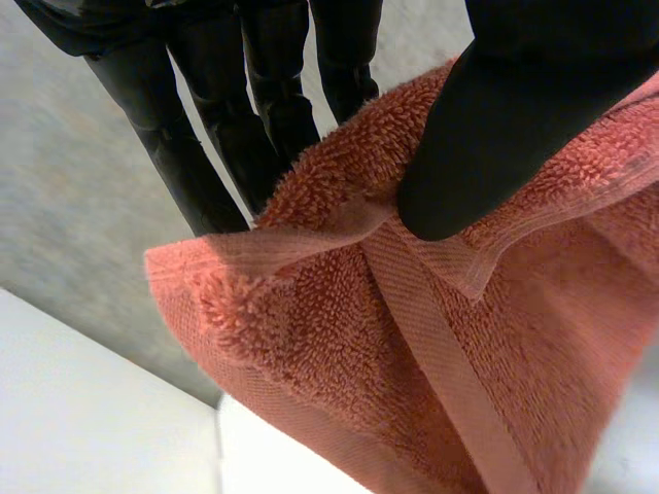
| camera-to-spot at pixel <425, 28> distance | 29.6 inches |
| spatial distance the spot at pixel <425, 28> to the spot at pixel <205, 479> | 32.4 inches |
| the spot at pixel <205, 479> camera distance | 20.2 inches |
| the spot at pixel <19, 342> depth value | 20.6 inches |
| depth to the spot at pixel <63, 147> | 23.5 inches |
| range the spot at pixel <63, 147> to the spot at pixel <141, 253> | 7.5 inches |
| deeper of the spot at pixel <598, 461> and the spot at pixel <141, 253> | the spot at pixel <141, 253> |
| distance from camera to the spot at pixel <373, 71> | 28.9 inches |
